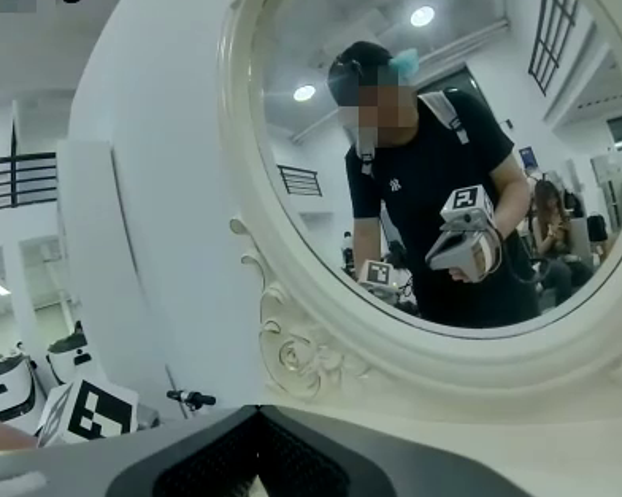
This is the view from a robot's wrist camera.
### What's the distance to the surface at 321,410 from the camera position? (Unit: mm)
313

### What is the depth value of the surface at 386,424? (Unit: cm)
25.2

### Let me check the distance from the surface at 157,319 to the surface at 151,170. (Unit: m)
0.532

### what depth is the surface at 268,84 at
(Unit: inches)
13.8

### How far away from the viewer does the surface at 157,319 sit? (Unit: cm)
74.5

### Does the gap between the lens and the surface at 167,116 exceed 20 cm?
Yes.

